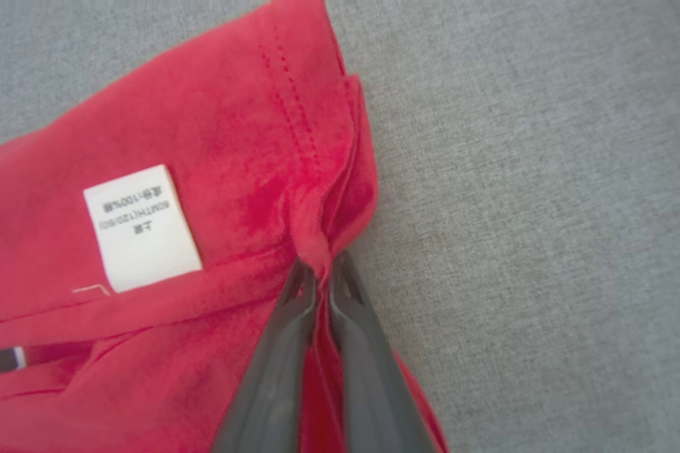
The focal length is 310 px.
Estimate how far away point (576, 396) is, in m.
0.089
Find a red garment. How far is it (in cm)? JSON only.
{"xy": [237, 111], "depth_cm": 8.7}
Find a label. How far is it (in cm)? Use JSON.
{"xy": [147, 246], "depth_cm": 9.5}
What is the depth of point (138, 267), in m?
0.096
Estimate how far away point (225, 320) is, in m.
0.099
